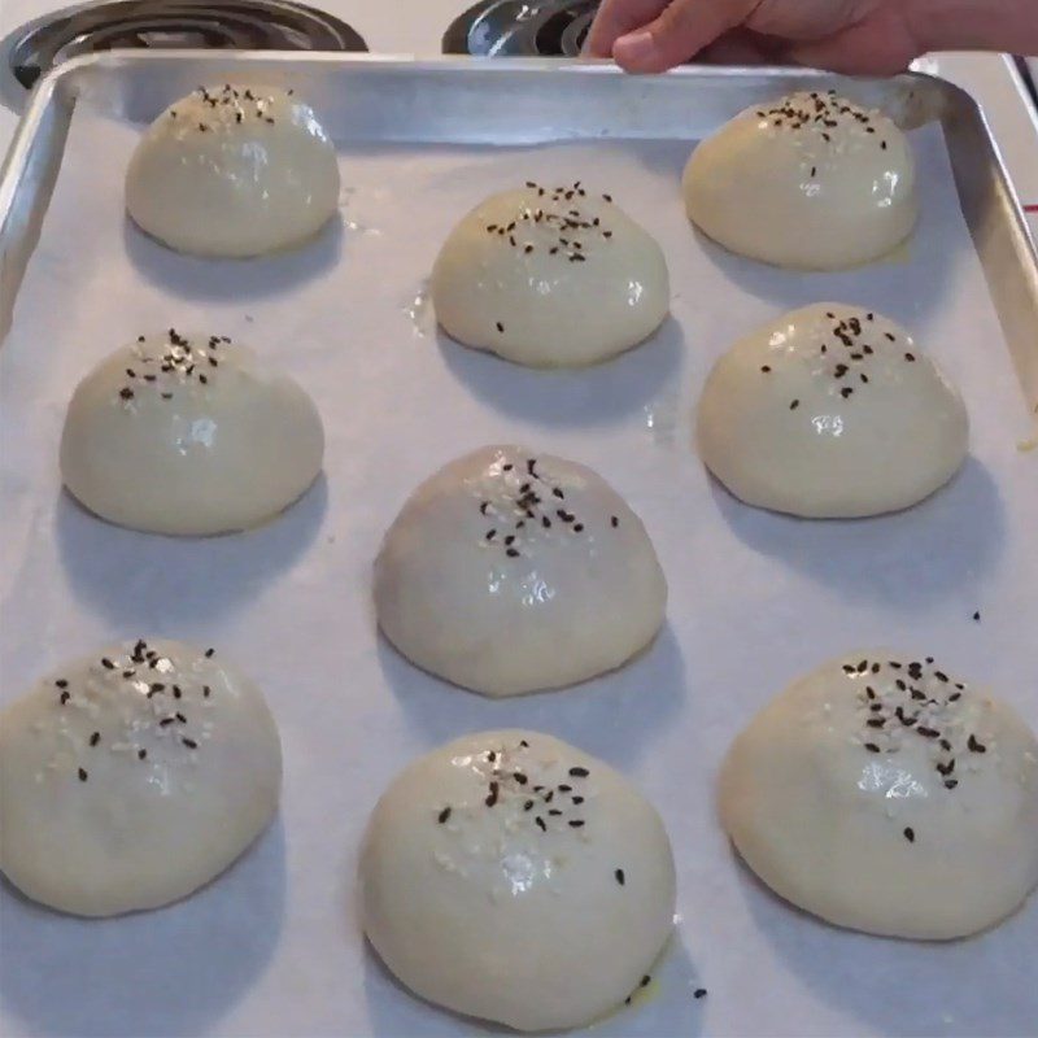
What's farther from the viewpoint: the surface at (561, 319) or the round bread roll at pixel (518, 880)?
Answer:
the surface at (561, 319)
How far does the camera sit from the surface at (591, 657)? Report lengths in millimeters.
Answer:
685 millimeters
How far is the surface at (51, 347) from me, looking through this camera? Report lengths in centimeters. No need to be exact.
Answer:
77 centimeters
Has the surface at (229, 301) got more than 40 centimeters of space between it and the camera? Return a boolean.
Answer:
true
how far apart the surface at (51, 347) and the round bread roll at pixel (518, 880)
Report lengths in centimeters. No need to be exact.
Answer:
29 centimeters
